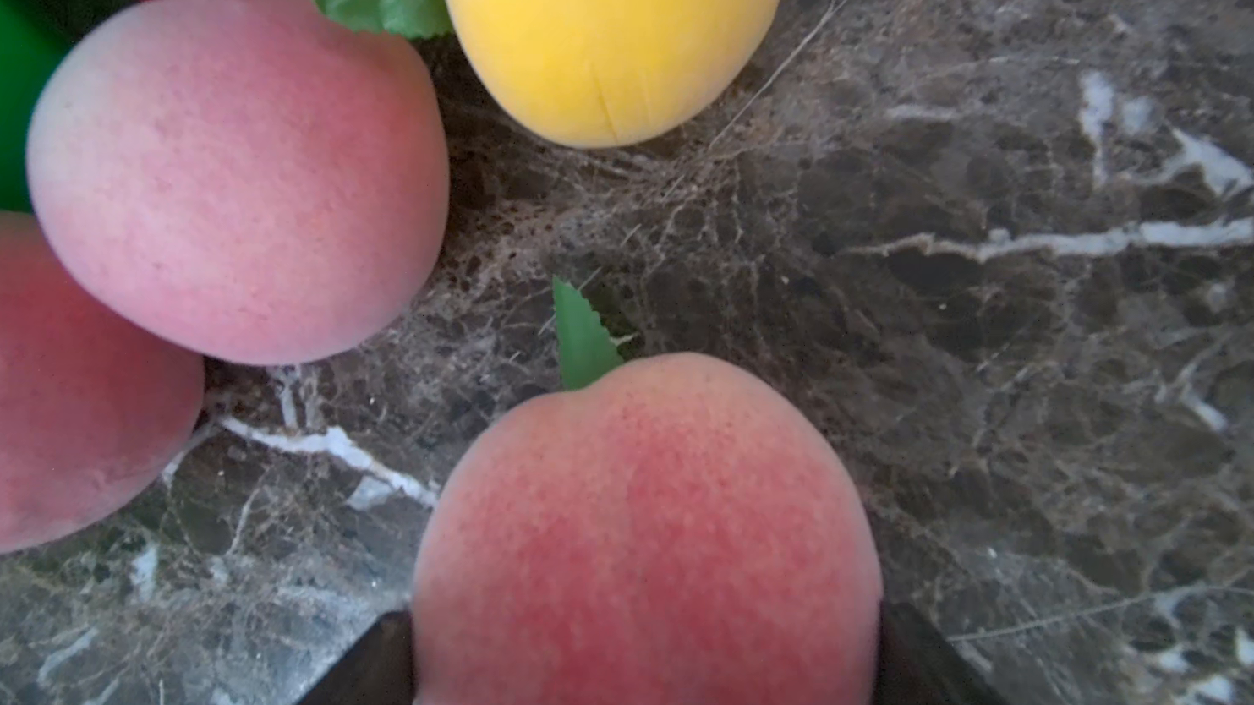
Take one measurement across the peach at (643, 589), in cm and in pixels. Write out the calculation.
Physical span ≈ 7.2 cm
Opposite edges: (414, 589), (880, 589)
Span in pixels = 880 − 414 = 466 px
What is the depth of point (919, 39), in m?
0.150
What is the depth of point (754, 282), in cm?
15.1
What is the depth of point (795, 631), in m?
0.079
